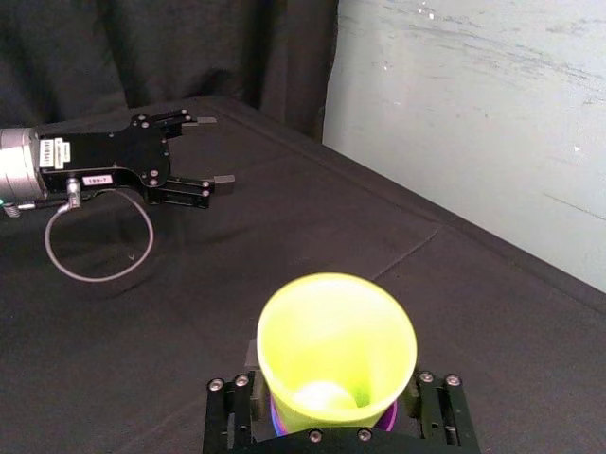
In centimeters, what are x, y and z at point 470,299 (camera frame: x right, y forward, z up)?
(16.3, 37.1, -6.6)

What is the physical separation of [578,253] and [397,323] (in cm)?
63.7

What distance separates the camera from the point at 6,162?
268 mm

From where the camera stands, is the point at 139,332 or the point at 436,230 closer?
the point at 139,332

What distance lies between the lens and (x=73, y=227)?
0.423 metres

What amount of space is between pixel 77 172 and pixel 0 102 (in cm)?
47.8

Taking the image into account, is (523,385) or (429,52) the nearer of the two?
(523,385)

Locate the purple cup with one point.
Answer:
[389,414]

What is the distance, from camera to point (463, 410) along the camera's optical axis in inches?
5.61

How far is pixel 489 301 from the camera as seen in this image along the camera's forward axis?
0.370 m

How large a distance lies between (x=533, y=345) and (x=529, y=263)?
0.393 ft

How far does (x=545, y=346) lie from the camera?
1.084 feet

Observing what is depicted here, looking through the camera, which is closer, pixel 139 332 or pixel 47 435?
pixel 47 435

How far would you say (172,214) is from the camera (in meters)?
0.455

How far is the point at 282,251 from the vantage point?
1.354 ft

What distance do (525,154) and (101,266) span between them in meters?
0.664

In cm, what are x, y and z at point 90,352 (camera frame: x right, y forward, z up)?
(-17.6, 30.0, -9.7)

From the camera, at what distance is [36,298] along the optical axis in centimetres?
34.1
